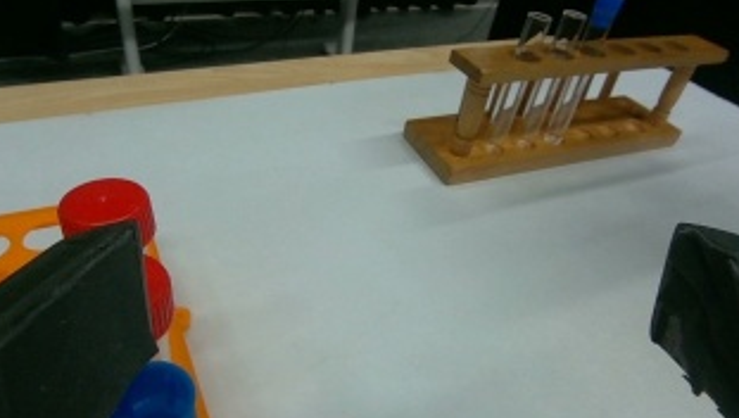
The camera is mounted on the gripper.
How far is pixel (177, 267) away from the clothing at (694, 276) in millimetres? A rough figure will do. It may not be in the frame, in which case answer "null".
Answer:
null
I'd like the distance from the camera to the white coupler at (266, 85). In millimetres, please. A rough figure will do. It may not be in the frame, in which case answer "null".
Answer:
null
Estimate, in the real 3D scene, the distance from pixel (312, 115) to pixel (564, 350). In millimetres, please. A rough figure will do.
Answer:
~258 mm.
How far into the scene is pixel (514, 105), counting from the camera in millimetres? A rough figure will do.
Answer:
~365 mm.
